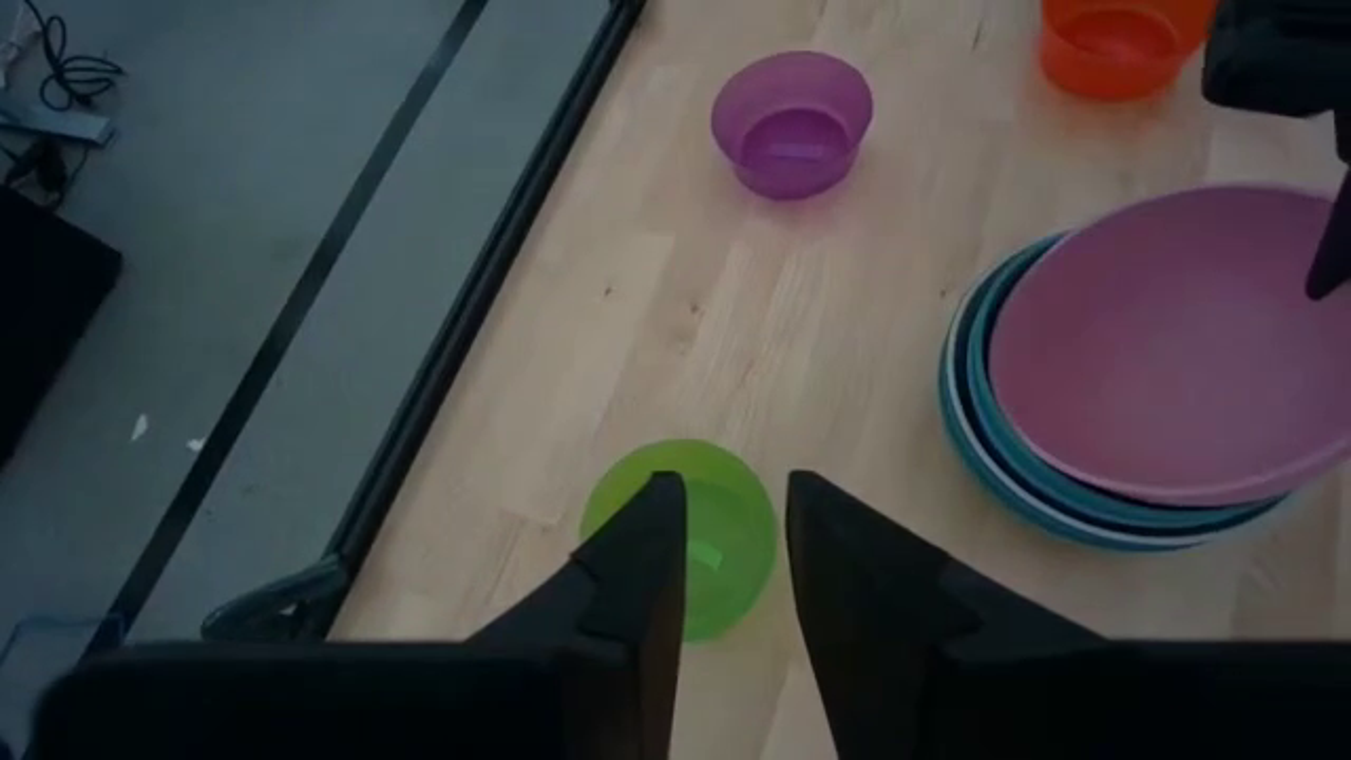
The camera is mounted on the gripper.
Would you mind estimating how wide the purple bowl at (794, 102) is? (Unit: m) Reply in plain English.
To grasp the purple bowl at (794, 102), the gripper must open about 0.117 m.
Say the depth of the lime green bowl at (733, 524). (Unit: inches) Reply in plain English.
The distance between the lens and the lime green bowl at (733, 524) is 17.3 in.
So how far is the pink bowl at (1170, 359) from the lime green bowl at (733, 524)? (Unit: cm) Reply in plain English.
Straight-line distance, the pink bowl at (1170, 359) to the lime green bowl at (733, 524): 25.4 cm.
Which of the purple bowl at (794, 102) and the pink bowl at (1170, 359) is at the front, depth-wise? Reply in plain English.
In the depth comparison of the purple bowl at (794, 102) and the pink bowl at (1170, 359), the closer one is the pink bowl.
